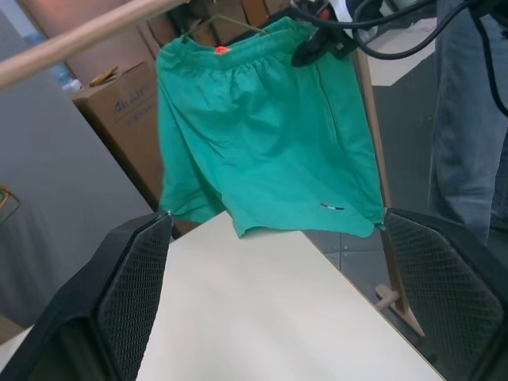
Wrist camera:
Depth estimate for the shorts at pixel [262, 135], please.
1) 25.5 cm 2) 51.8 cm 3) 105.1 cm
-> 2
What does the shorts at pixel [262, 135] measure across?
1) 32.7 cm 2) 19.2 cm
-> 1
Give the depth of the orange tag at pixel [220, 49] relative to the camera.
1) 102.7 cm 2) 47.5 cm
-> 2
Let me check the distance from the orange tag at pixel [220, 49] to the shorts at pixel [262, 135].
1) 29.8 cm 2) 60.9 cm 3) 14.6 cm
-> 3
